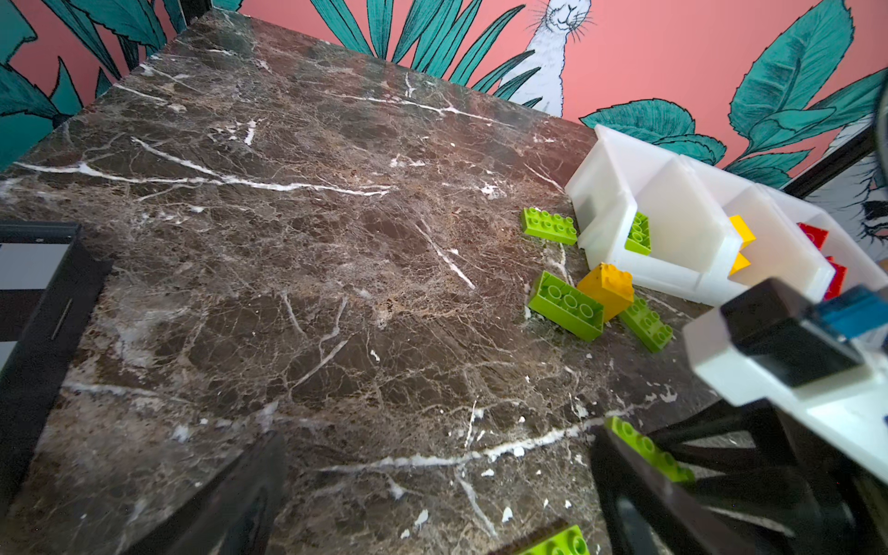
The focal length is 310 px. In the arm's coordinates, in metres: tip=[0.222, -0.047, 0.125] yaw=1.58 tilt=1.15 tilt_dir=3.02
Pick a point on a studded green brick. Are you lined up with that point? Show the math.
Studded green brick: at (541, 224)
Going straight down, the gripper lands at: (375, 488)
Offset right in the picture ≈ 0.161 m
Offset up in the picture ≈ 0.235 m
Picture right, in the arm's axes = (cos(yaw), sin(yaw)) = (cos(1.58), sin(1.58)) = (-0.009, 1.000)
Picture up, in the arm's axes = (-sin(yaw), cos(yaw)) = (-1.000, -0.009)
Move = offset right × picture right + offset up × picture up = 0.161 × (-0.009, 1.000) + 0.235 × (-1.000, -0.009) = (-0.236, 0.159) m
Goal = tip + move = (0.222, -0.047) + (-0.236, 0.159) = (-0.014, 0.112) m
Distance to move = √((-0.236)² + 0.159²) = 0.285 m
Lined up (within 0.02 m)? 0.285 ≥ 0.02, so no
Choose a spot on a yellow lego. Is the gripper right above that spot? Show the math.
Yellow lego: at (606, 284)
Going straight down, the gripper lands at: (375, 488)
Offset right in the picture ≈ 0.188 m
Offset up in the picture ≈ 0.142 m
Picture right, in the arm's axes = (cos(yaw), sin(yaw)) = (cos(1.58), sin(1.58)) = (-0.009, 1.000)
Picture up, in the arm's axes = (-sin(yaw), cos(yaw)) = (-1.000, -0.009)
Move = offset right × picture right + offset up × picture up = 0.188 × (-0.009, 1.000) + 0.142 × (-1.000, -0.009) = (-0.144, 0.187) m
Goal = tip + move = (0.222, -0.047) + (-0.144, 0.187) = (0.078, 0.140) m
Distance to move = √((-0.144)² + 0.187²) = 0.236 m
Lined up (within 0.02 m)? 0.236 ≥ 0.02, so no
